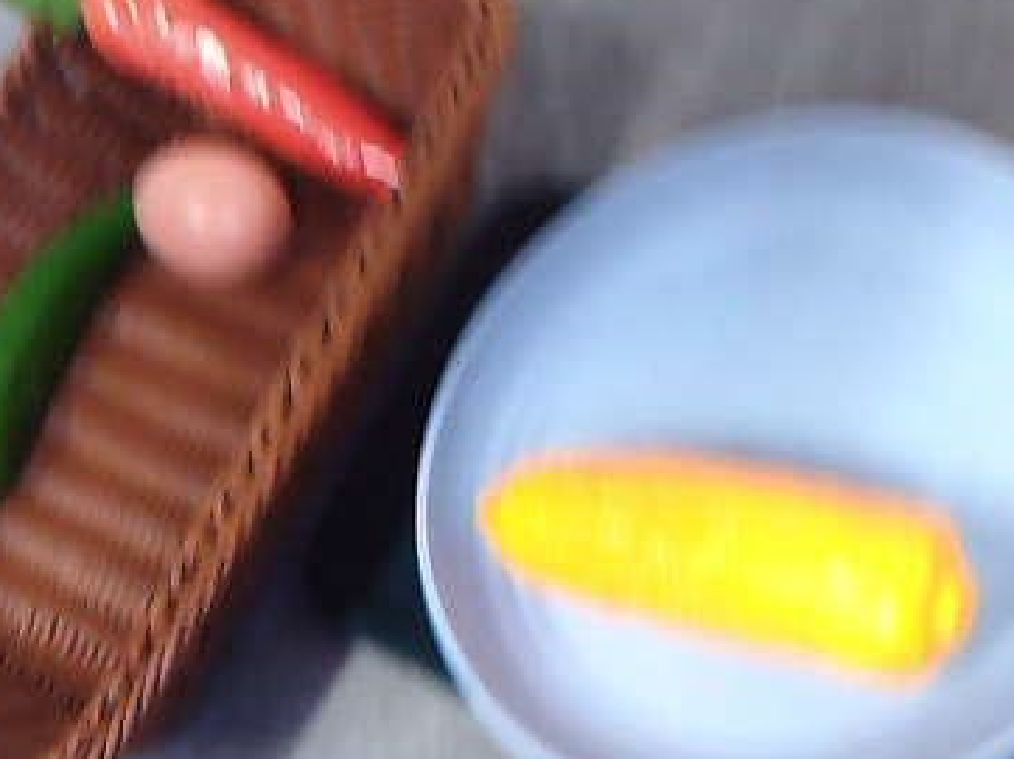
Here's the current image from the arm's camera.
Q1. Now determine: the red-orange carrot near 239,65 or the plate near 841,256, which is farther from the camera?
A1. the red-orange carrot

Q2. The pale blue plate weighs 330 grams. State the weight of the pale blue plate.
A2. The pale blue plate weighs 330 grams.

Q3. How far away does the thing near 18,357 sit from the point where this was shot? Roughly is fine. Don't use digits.
A3. forty-four centimetres

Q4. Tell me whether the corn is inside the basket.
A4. No, it's on the plate.

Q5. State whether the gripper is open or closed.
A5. I can't tell, because no gripper fingers are clearly visible in the photo.

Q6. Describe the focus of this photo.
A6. The photo is blurry, with most of the objects looking soft or smeared.

